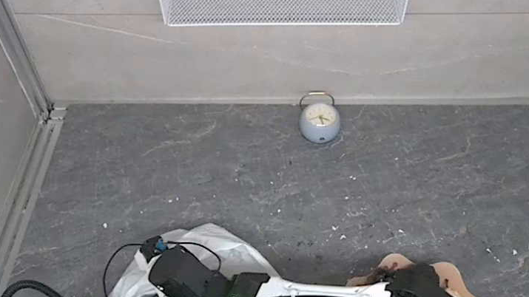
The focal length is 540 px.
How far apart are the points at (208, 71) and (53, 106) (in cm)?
37.7
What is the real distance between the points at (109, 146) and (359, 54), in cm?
57.4
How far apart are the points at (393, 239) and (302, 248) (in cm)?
17.3
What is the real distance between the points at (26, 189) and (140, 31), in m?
0.40
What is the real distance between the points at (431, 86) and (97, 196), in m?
0.76
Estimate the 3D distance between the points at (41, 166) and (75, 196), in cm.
13.4
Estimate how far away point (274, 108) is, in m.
1.23
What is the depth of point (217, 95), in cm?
125.1
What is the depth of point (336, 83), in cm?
122.6
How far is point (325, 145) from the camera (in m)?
1.15
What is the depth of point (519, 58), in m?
1.17
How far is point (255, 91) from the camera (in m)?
1.24
